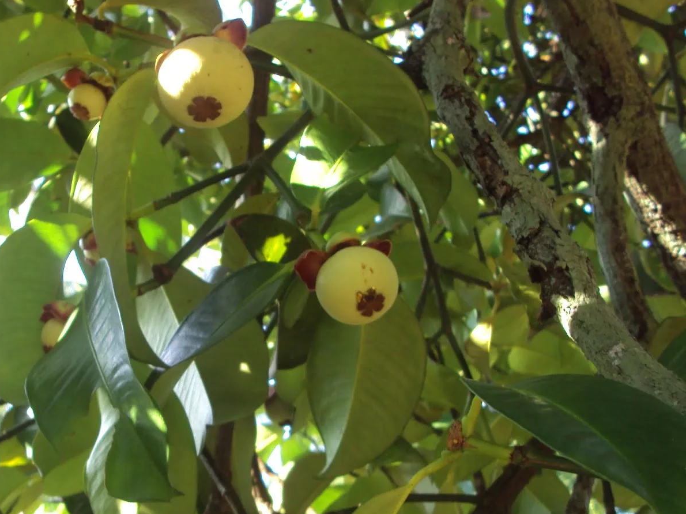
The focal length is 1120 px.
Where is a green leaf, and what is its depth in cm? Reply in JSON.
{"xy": [118, 194], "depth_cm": 57.1}
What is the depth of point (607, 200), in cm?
66.4
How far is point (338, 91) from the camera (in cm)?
61.0
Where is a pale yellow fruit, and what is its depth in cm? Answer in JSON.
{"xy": [204, 82], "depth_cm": 57.6}
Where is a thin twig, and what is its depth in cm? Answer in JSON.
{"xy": [438, 289], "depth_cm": 74.9}
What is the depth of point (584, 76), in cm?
68.1
